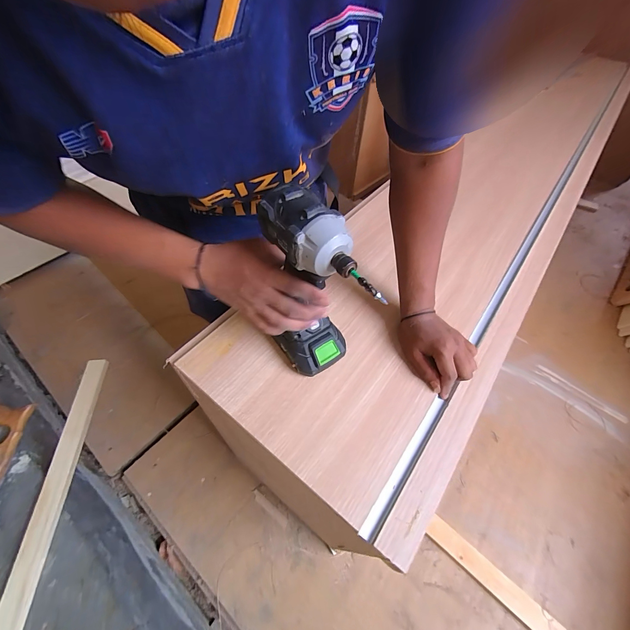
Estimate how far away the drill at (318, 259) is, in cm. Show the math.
Edge pixels: (265, 194), (345, 354)
Actual size ≈ 21.0 cm
Apparent size = √((345 − 265)² + (354 − 194)²) = 179 px
Focal length ≈ 310 px
Distance = focal length × actual size / apparent size = 310 × 21.0 / 179 = 36.4 cm
